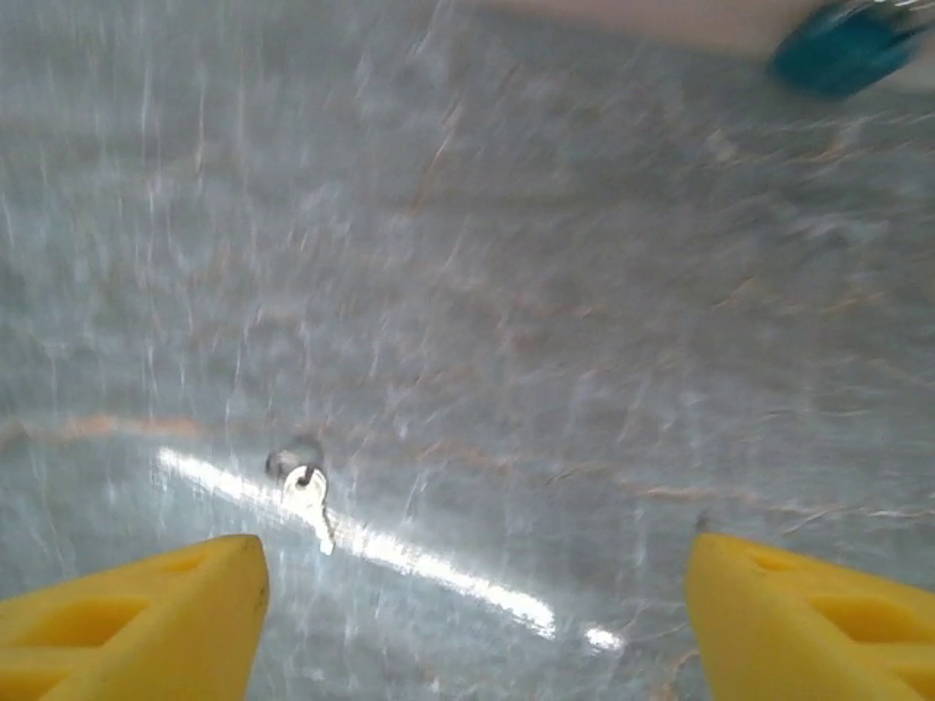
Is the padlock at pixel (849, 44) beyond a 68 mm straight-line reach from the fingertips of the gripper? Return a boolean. true
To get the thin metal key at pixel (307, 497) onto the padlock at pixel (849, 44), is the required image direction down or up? up
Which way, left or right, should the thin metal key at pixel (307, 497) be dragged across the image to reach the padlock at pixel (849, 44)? right
